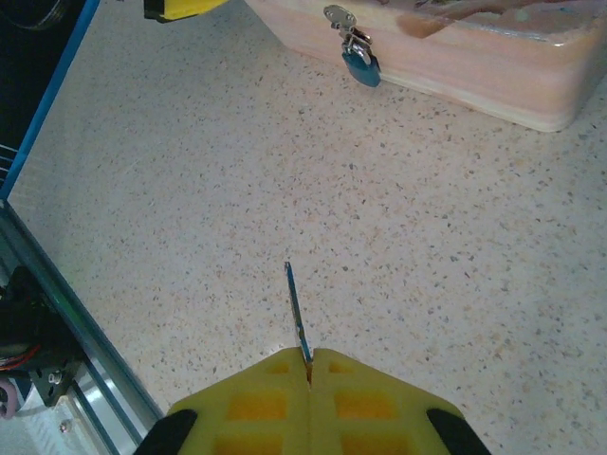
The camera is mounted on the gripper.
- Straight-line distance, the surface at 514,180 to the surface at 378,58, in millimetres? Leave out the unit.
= 112
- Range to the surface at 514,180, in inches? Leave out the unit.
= 8.4
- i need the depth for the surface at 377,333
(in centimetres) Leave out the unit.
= 23.6
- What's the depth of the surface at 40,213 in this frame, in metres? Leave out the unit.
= 0.510
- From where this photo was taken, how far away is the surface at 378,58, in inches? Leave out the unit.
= 9.2
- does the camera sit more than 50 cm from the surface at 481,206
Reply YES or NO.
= NO
